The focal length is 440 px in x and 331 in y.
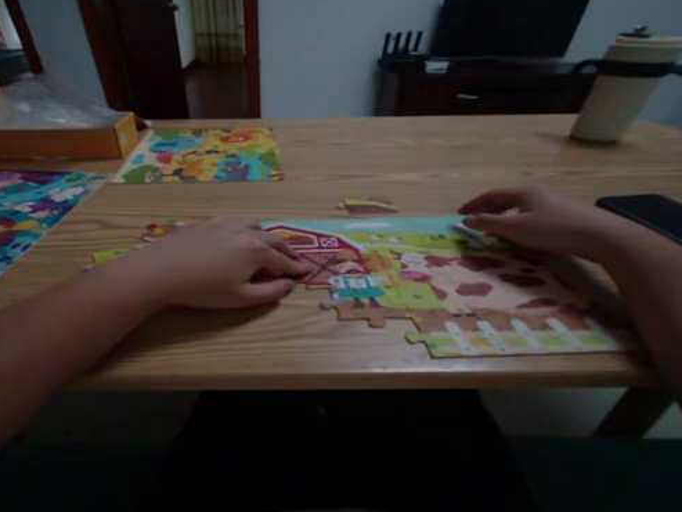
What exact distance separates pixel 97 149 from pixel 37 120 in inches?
3.85

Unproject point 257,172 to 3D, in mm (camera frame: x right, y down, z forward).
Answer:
(-118, -153, 598)

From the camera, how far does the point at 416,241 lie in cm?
45.7

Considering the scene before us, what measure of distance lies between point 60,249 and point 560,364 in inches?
16.99

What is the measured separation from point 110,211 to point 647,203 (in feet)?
2.000

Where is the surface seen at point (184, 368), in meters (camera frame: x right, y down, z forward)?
(-0.102, 0.098, 0.272)

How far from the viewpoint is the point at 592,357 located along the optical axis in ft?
1.104

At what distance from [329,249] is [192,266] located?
169 millimetres

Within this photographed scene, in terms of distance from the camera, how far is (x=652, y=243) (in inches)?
13.50

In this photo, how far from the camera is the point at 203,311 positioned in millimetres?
312

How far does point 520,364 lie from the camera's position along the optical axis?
322 mm

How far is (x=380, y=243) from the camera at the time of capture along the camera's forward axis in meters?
0.447

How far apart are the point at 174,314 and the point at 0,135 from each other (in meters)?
0.545

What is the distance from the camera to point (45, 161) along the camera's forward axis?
1.927 feet

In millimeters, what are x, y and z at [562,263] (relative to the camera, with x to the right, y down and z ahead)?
(192, 9, 437)

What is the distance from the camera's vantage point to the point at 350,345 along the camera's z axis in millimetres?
315

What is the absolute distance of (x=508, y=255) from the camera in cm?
44.4

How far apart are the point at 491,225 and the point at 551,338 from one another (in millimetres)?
140
